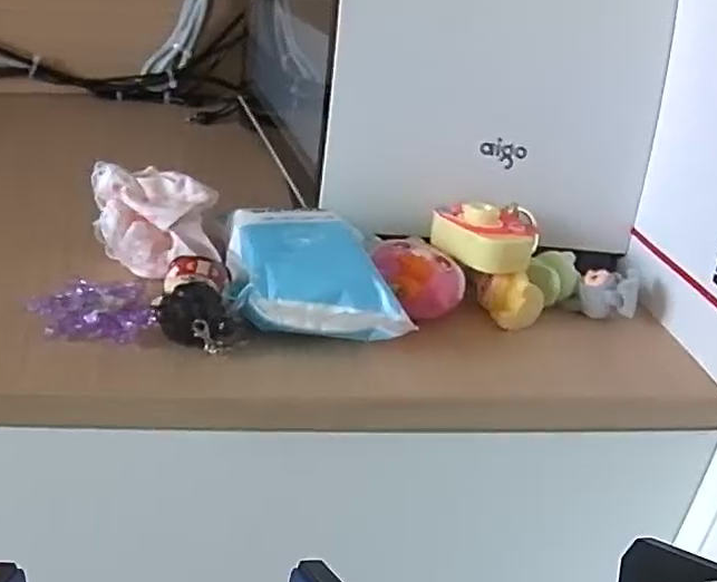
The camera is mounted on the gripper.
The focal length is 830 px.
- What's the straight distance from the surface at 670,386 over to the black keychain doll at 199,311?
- 244 mm
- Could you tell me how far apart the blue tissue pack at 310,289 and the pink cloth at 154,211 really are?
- 97 mm
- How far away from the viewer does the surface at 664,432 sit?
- 409 mm
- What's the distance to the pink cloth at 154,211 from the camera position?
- 406 mm
